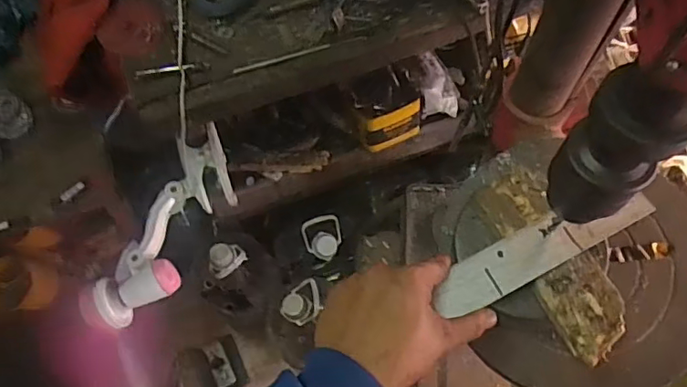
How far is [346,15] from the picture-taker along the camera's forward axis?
0.72 metres

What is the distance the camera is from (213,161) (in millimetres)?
794

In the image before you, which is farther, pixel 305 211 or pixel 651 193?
pixel 305 211

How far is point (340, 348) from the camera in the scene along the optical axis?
0.37m

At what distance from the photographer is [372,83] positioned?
36.95 inches

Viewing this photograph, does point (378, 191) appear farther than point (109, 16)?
Yes

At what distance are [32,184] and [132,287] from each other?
41.0 centimetres

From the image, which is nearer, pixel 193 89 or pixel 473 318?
pixel 473 318

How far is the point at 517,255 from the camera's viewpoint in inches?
16.87

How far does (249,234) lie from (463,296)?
746 mm

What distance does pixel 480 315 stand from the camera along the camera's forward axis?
405mm

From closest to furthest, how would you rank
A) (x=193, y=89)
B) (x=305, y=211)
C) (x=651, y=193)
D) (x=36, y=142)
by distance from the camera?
1. (x=651, y=193)
2. (x=193, y=89)
3. (x=36, y=142)
4. (x=305, y=211)

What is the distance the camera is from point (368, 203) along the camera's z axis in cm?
117.2

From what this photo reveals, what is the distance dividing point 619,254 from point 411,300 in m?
0.25

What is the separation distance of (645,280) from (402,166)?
71.3 centimetres

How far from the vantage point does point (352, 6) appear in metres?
0.73

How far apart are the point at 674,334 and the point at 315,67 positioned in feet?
1.67

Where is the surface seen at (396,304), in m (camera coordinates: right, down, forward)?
(0.036, 0.076, 0.372)

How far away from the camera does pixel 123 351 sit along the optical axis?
2.533 ft

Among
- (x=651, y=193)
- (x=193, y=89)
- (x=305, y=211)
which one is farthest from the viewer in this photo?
(x=305, y=211)

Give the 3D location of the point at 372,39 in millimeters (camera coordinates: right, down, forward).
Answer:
(39, -201, 718)

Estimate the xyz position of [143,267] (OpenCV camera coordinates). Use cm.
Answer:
(-27.1, 10.1, 75.8)

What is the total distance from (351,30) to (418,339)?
1.586 feet
